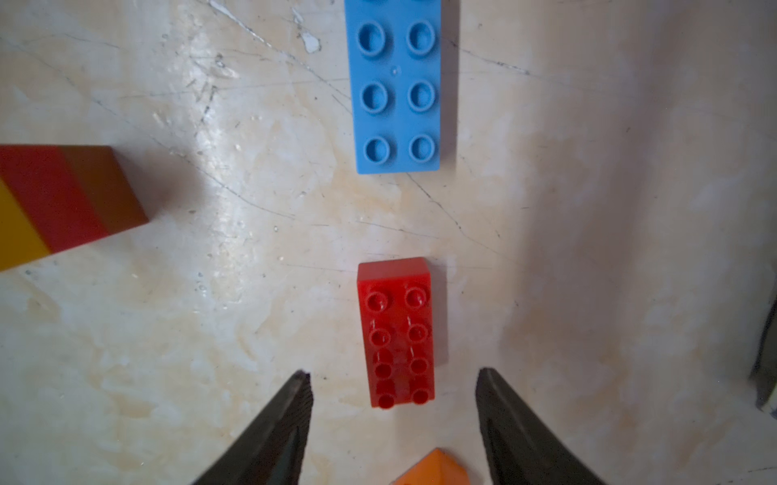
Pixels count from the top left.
What is the blue brick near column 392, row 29's position relative to the fingertips, in the tool frame?

left by 0.1 centimeters; up by 10.7 centimeters; forward by 5.3 centimeters

